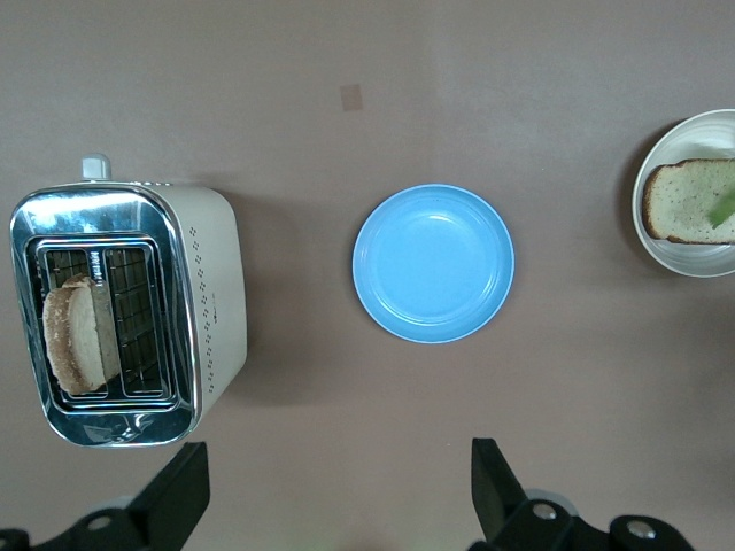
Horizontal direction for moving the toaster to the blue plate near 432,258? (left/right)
right
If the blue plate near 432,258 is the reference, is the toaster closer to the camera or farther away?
closer
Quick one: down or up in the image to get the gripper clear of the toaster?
down
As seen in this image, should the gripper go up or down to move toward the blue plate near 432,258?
up
